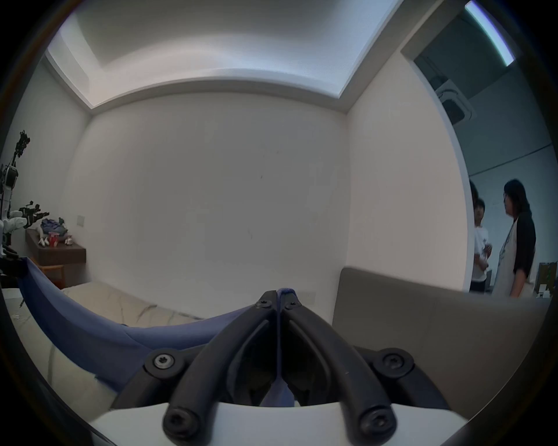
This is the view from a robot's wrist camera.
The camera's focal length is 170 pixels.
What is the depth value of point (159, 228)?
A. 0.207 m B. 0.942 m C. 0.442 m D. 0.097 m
B
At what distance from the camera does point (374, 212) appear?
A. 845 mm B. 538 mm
A
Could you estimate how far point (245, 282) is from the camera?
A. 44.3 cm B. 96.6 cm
B
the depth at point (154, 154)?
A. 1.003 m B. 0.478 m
A
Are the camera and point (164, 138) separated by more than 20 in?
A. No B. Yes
B
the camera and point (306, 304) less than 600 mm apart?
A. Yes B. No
B
